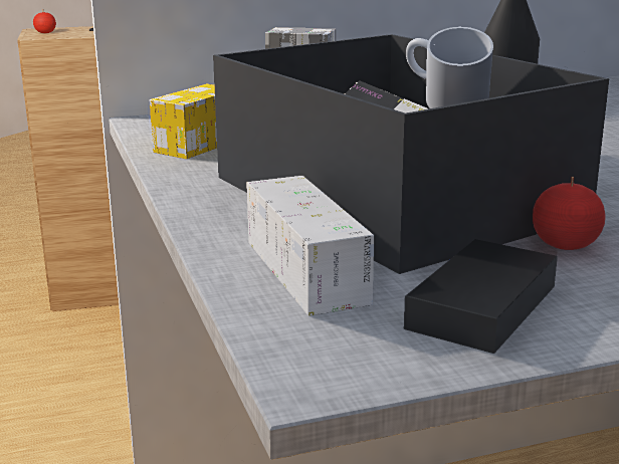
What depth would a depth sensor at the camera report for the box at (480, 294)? Around 81 cm.
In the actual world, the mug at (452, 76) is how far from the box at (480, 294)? Around 37 cm.
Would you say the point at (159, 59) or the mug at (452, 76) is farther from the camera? The point at (159, 59).
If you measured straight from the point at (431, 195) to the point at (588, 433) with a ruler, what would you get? Around 150 cm.
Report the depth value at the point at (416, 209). Around 92 cm.
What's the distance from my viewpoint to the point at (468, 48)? Around 114 cm.
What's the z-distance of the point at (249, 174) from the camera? Around 117 cm.
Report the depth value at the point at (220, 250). Around 100 cm.
